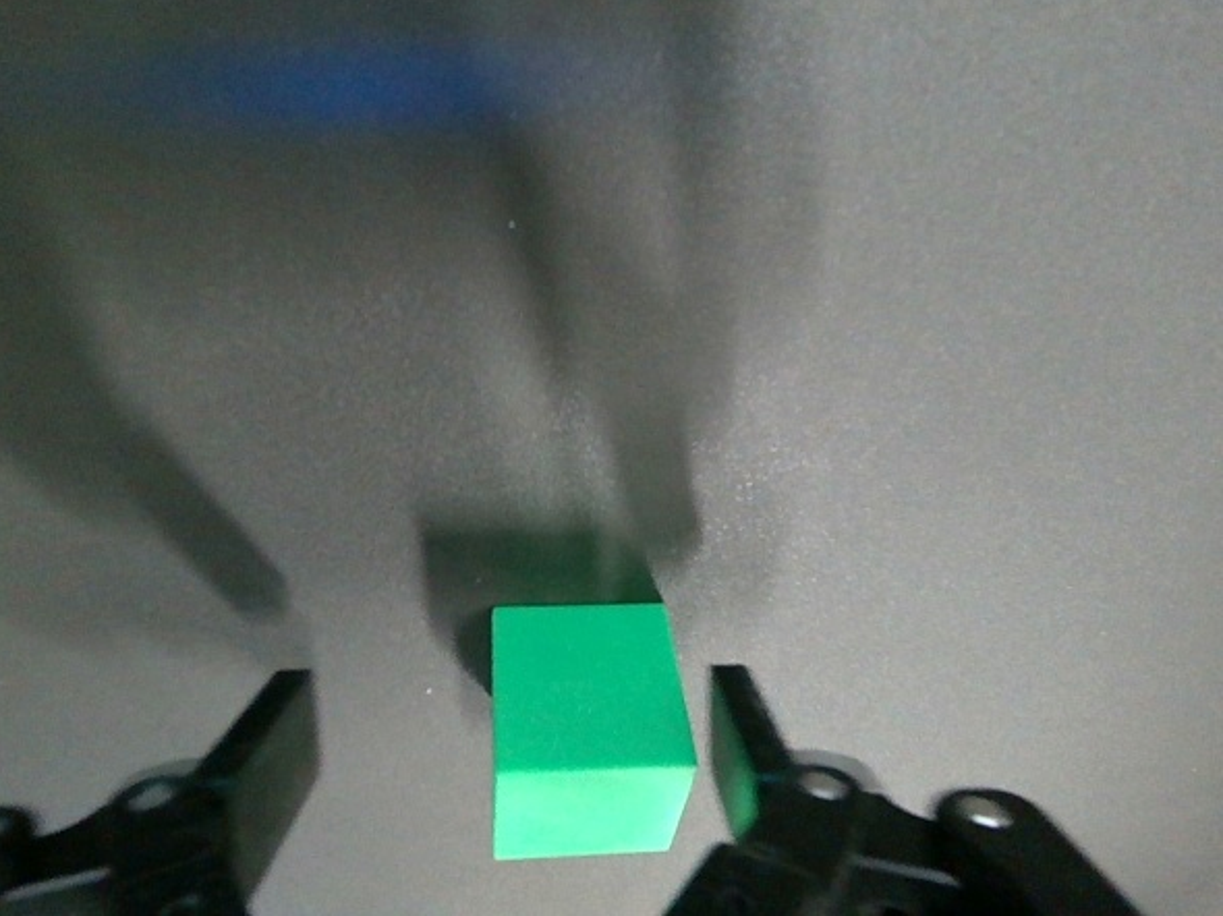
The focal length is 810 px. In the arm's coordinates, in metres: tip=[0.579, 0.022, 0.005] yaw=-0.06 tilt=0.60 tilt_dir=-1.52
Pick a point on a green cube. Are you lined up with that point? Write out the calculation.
Green cube: pixel (593, 738)
Where the gripper would land, going straight down: (515, 731)
Offset right in the image ~ 0.015 m
Offset up in the image ~ 0.020 m
Image right, in the arm's axes = (cos(yaw), sin(yaw)) = (cos(-0.06), sin(-0.06)) = (0.998, -0.060)
Image up, in the arm's axes = (-sin(yaw), cos(yaw)) = (0.060, 0.998)
Move = offset right * image right + offset up * image up = 0.015 * (0.998, -0.060) + 0.020 * (0.060, 0.998) = (0.016, 0.019) m
Target = tip + move = (0.579, 0.022) + (0.016, 0.019) = (0.595, 0.041) m
Distance to move = sqrt(0.016**2 + 0.019**2) = 0.025 m
Lined up (within 0.02 m)? 0.025 >= 0.02, so no
